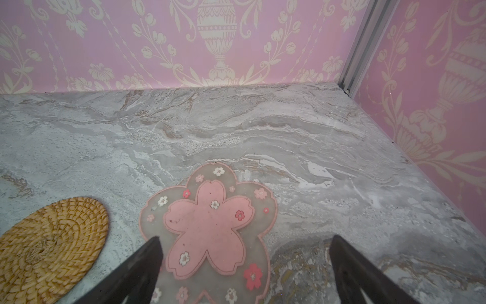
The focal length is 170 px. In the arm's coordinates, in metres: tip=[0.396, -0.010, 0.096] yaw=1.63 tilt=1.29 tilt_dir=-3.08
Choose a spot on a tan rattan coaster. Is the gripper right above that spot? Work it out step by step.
Tan rattan coaster: at (51, 247)
Going straight down, the gripper lands at: (243, 283)
Offset right in the picture ≈ -0.189 m
Offset up in the picture ≈ 0.027 m
Picture right, in the arm's axes = (cos(yaw), sin(yaw)) = (cos(1.63), sin(1.63)) = (-0.059, 0.998)
Picture up, in the arm's axes = (-sin(yaw), cos(yaw)) = (-0.998, -0.059)
Move = offset right × picture right + offset up × picture up = -0.189 × (-0.059, 0.998) + 0.027 × (-0.998, -0.059) = (-0.016, -0.190) m
Goal = tip + move = (0.396, -0.010) + (-0.016, -0.190) = (0.380, -0.200) m
Distance to move = √((-0.016)² + (-0.190)²) = 0.191 m
Lined up (within 0.02 m)? 0.191 ≥ 0.02, so no
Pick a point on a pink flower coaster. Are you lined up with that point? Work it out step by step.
Pink flower coaster: at (211, 217)
Going straight down, the gripper lands at: (243, 283)
Offset right in the picture ≈ -0.035 m
Offset up in the picture ≈ 0.056 m
Picture right, in the arm's axes = (cos(yaw), sin(yaw)) = (cos(1.63), sin(1.63)) = (-0.059, 0.998)
Picture up, in the arm's axes = (-sin(yaw), cos(yaw)) = (-0.998, -0.059)
Move = offset right × picture right + offset up × picture up = -0.035 × (-0.059, 0.998) + 0.056 × (-0.998, -0.059) = (-0.054, -0.038) m
Goal = tip + move = (0.396, -0.010) + (-0.054, -0.038) = (0.342, -0.048) m
Distance to move = √((-0.054)² + (-0.038)²) = 0.066 m
Lined up (within 0.02 m)? 0.066 ≥ 0.02, so no
